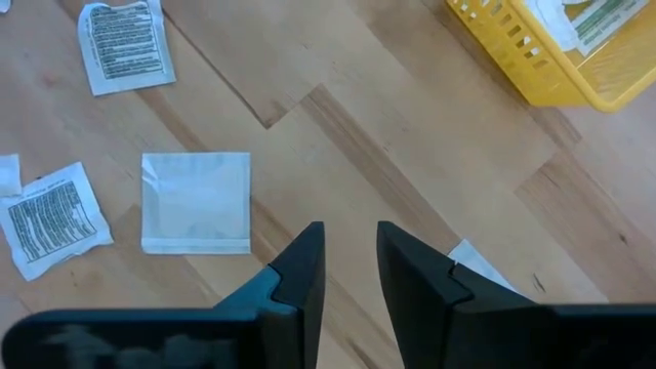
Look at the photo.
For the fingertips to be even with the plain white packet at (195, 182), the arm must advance 8.9cm.
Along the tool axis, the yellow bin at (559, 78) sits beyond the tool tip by 7.1cm.
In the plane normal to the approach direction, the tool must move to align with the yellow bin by 10.1cm to the right and 4.6cm up.
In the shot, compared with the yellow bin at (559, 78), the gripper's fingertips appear lower.
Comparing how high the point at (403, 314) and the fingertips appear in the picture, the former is lower.
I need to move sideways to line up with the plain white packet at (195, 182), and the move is 8.8cm to the left.
